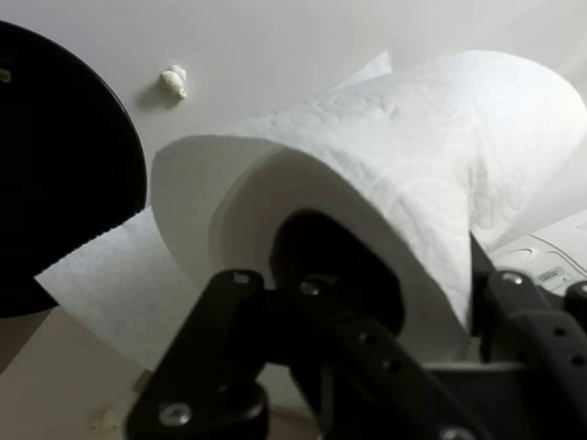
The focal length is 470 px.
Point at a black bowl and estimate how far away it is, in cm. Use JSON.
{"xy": [42, 185], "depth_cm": 33.3}
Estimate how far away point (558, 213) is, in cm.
43.4
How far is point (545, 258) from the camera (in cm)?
36.4
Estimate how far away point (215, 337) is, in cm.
10.2
